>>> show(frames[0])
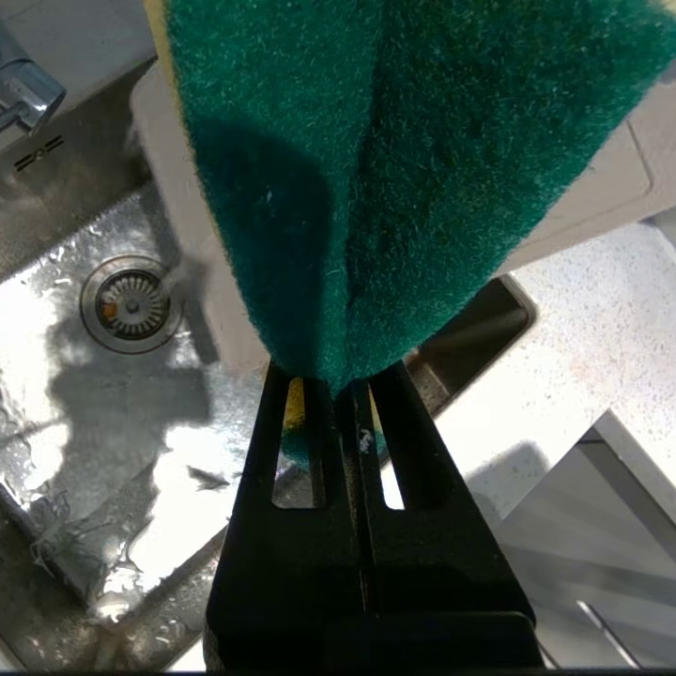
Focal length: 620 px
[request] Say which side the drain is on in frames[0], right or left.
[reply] left
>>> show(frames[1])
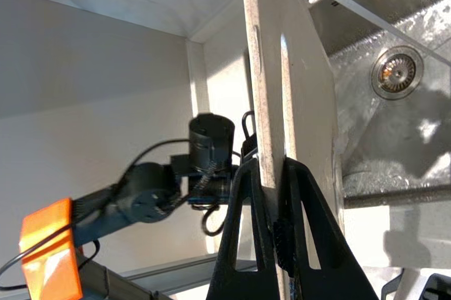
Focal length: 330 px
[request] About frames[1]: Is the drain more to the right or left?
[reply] right
